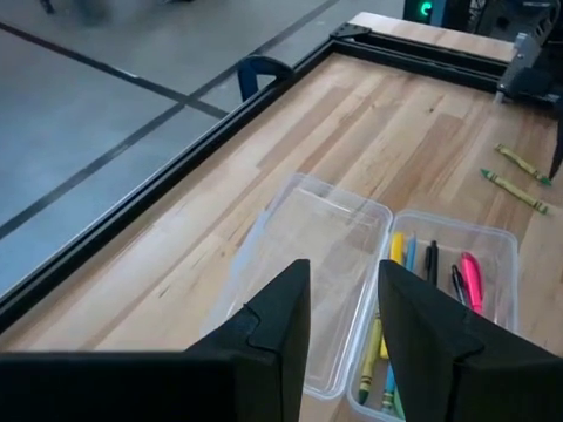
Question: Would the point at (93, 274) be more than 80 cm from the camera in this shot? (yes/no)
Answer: no

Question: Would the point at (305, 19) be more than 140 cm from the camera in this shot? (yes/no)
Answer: yes

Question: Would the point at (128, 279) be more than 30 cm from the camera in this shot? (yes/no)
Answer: yes

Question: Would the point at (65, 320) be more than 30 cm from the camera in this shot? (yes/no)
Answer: yes

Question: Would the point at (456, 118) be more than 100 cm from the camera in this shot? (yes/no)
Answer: no

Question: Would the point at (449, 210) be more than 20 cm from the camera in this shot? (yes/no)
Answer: yes

